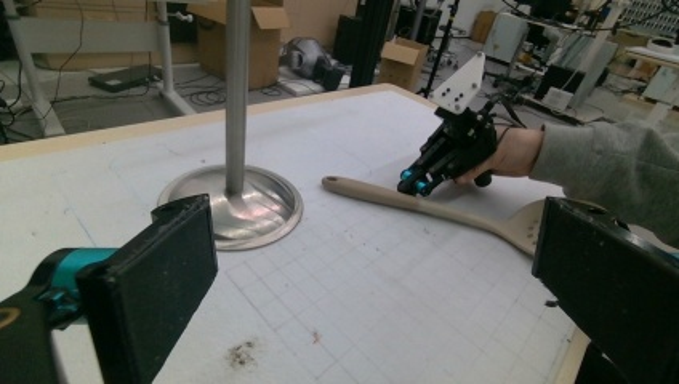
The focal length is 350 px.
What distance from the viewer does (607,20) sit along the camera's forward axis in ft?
10.318

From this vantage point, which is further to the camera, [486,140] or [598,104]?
[598,104]

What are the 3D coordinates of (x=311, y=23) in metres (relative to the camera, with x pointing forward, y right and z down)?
(3.040, -0.249, -1.482)

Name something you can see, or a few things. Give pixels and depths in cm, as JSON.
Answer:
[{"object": "spoon", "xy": [447, 212], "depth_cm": 42.4}]

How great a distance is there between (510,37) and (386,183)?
3.973 m

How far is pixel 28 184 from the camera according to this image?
0.342 metres

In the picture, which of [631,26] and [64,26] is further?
[631,26]

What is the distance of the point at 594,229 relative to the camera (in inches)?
2.83

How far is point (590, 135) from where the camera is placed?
0.406 m

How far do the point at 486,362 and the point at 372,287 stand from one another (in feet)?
0.355

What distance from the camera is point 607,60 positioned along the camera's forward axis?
10.289 ft

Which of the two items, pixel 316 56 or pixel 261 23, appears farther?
pixel 316 56

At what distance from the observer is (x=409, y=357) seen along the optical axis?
0.266m

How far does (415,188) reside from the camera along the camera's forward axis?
42.7cm

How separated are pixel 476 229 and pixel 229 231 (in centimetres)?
28.8

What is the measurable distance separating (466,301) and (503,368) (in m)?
0.064

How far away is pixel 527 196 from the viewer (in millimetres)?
519

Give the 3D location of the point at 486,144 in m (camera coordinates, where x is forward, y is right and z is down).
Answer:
(0.408, 0.172, -0.055)
